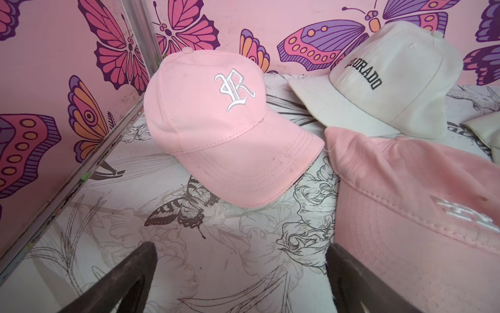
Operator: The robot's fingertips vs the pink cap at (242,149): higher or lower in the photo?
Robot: lower
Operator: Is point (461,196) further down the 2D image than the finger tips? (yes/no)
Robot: no
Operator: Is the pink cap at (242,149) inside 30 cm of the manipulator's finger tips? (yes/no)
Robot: yes
